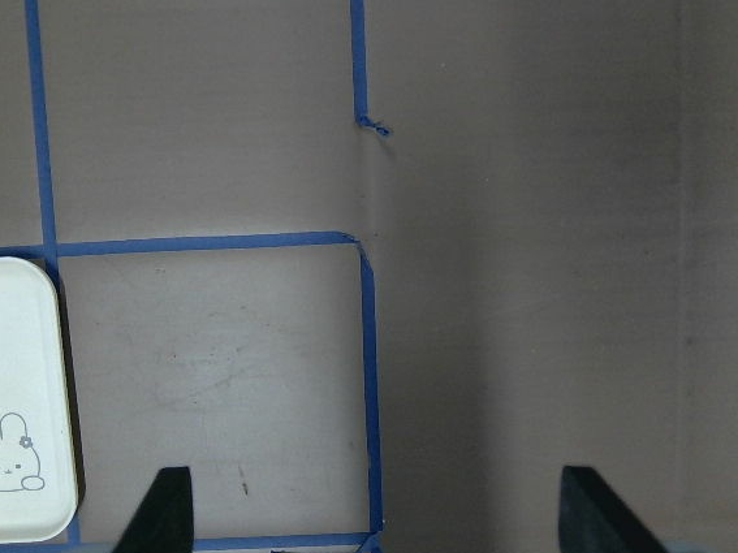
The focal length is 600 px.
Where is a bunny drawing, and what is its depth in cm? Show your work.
Position in the image: (7, 461)
Edge pixels: (4, 415), (7, 491)
Size in the image = sqrt((7 - 4)**2 + (491 - 415)**2) = 76 px
True size ~ 6.1 cm
Distance from the camera = focal length * true size / size in the image = 600 * 6.1 / 76 = 48.2 cm
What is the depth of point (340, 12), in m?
0.442
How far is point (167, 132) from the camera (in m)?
0.451
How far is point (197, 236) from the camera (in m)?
0.458
